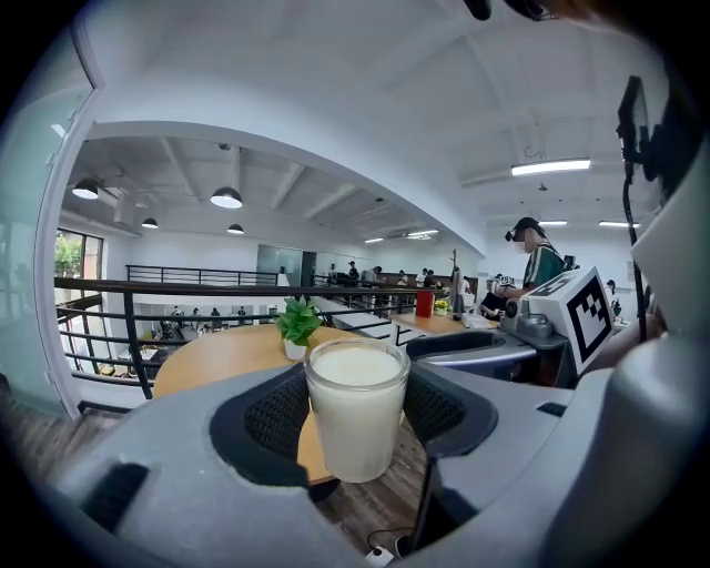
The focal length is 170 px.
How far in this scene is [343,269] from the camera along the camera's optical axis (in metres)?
6.840

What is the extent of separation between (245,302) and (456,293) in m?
6.337

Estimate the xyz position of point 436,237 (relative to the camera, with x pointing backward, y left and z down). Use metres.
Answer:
(-6.123, -3.245, -1.747)

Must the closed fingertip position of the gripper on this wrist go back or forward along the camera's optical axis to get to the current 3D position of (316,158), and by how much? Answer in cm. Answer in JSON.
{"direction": "forward", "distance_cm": 116.8}

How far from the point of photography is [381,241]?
7283 millimetres

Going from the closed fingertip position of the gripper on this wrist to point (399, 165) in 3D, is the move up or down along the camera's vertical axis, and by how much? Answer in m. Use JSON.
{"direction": "up", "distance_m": 1.622}

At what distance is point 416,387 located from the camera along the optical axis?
0.076 meters

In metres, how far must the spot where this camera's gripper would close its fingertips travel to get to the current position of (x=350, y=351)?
0.025

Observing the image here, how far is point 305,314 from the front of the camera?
0.554 meters

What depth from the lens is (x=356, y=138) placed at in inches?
59.28

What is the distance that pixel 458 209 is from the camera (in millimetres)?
3251

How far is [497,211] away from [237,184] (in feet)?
24.898

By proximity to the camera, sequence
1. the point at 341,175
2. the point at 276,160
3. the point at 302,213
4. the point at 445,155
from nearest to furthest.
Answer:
the point at 341,175 → the point at 445,155 → the point at 276,160 → the point at 302,213

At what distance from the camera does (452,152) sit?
2.440 m

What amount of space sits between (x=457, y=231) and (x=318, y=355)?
3886 mm

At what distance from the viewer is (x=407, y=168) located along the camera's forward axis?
206.3 centimetres

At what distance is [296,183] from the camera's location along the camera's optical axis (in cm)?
432.2

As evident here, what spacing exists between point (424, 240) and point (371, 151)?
17.720 feet

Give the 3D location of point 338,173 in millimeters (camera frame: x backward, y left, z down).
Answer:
(-1522, 157, -1102)

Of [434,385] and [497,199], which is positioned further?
[497,199]

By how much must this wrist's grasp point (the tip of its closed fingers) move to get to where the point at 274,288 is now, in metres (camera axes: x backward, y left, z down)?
(-1.105, 0.622, 0.000)

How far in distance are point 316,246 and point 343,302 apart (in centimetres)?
271.1

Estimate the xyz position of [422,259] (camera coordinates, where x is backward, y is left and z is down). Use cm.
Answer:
(-636.1, -269.3, -91.8)

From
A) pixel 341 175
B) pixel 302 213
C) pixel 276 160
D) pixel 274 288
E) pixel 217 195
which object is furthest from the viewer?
pixel 302 213

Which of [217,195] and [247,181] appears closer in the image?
[217,195]

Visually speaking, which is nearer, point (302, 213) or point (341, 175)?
point (341, 175)

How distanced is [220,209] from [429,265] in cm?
809.3
